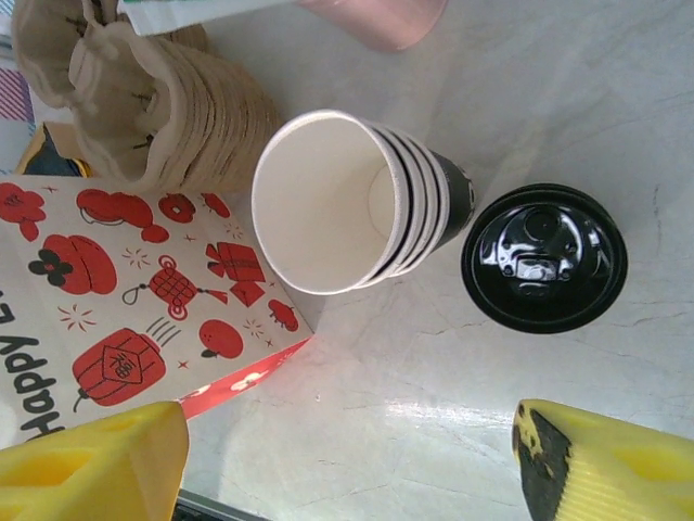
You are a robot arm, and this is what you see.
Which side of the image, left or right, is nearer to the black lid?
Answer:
right
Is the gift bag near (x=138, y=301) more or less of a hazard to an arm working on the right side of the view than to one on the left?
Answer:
less
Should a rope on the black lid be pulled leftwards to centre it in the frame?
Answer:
yes
